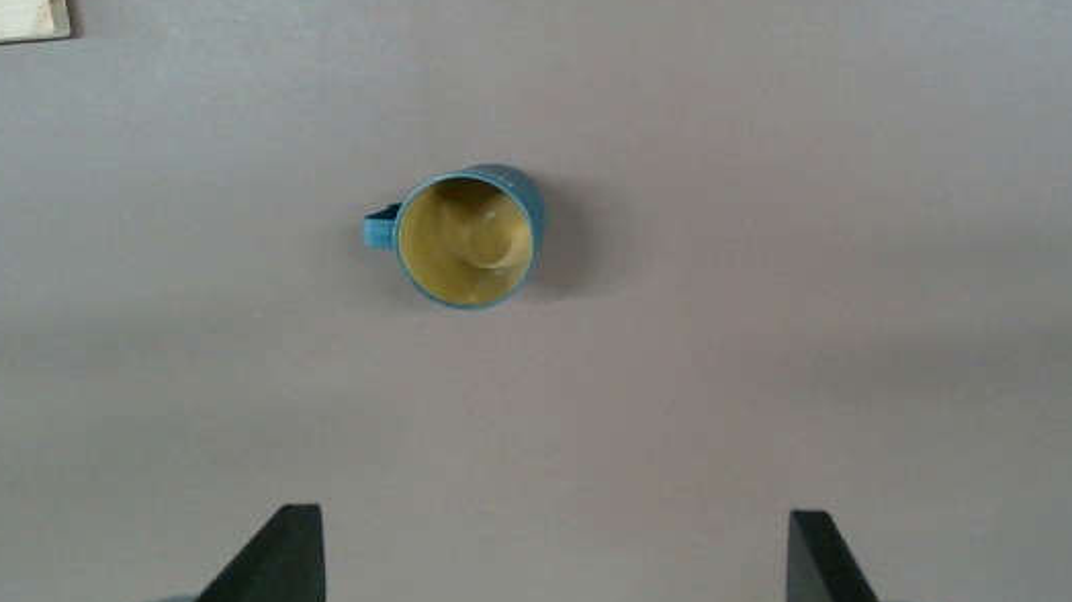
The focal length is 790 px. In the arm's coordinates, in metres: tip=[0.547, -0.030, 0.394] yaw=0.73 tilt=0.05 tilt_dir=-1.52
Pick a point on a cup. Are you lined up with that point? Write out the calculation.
Cup: at (467, 230)
Going straight down, the gripper lands at: (610, 238)
Error right in the picture ≈ -0.100 m
Error up in the picture ≈ 0.007 m
Picture right, in the arm's axes = (cos(yaw), sin(yaw)) = (cos(0.73), sin(0.73)) = (0.745, 0.667)
Picture up, in the arm's axes = (-sin(yaw), cos(yaw)) = (-0.667, 0.745)
Move = error right × picture right + error up × picture up = -0.100 × (0.745, 0.667) + 0.007 × (-0.667, 0.745) = (-0.079, -0.061) m
Goal = tip + move = (0.547, -0.030) + (-0.079, -0.061) = (0.468, -0.091) m
Distance to move = √((-0.079)² + (-0.061)²) = 0.100 m
Lined up (within 0.02 m)? 0.100 ≥ 0.02, so no
